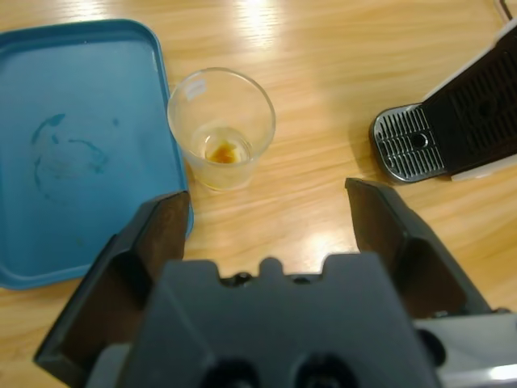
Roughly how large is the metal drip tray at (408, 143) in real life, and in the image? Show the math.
Physical span ≈ 8.2 cm
Edge pixels: (393, 108), (417, 180)
Apparent span = √((417 − 393)² + (180 − 108)²) = 76 px
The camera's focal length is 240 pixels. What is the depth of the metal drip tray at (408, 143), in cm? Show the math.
Depth = focal length × physical span / apparent span = 240 × 8.2 / 76 = 25.9 cm
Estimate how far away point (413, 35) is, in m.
0.318
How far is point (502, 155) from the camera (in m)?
0.214
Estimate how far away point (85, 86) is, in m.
0.231
